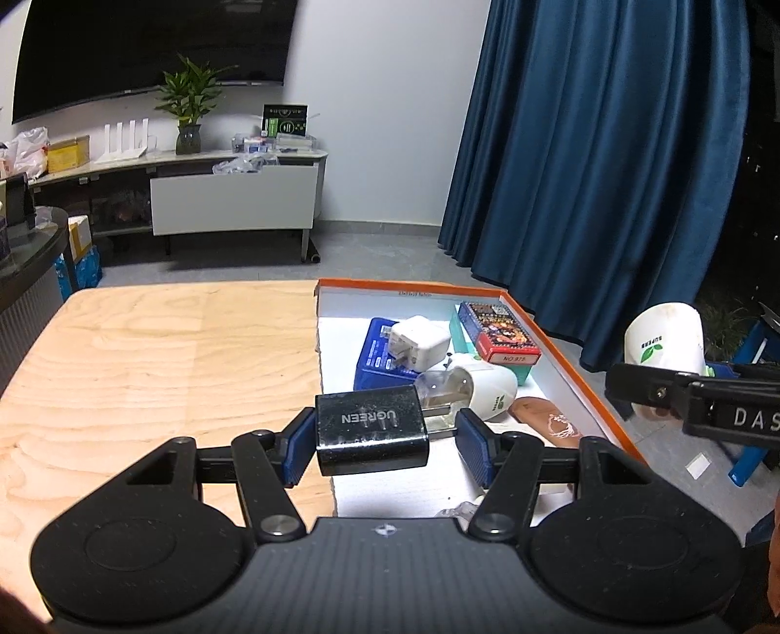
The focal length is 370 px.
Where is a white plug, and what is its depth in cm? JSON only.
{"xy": [419, 342], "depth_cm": 29.1}
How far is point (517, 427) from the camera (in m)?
0.30
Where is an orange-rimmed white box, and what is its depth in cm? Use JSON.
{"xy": [546, 370], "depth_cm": 35.3}
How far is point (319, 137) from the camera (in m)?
1.53
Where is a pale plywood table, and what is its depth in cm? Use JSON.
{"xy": [147, 350], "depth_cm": 31.5}
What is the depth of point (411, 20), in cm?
124.9
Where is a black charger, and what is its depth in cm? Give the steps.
Location: (371, 430)
Edge pixels: (315, 437), (426, 425)
Size in pixels = sqrt((426 - 315)**2 + (437 - 425)**2) = 112 px
Actual size ~ 4.3 cm
Depth = focal length * actual size / size in pixels = 370 * 4.3 / 112 = 14.2 cm
